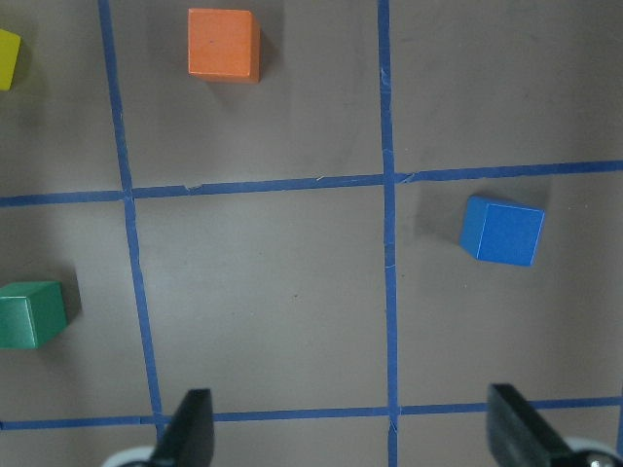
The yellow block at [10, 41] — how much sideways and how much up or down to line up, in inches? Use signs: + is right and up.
(-10.8, 7.8)

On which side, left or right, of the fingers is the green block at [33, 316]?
left

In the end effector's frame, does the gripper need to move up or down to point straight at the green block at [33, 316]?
down

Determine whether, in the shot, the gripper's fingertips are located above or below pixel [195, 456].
above

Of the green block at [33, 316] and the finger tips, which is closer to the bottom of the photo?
the finger tips

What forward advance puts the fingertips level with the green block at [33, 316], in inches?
9.4

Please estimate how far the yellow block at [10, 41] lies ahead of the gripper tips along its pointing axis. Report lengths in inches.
9.8

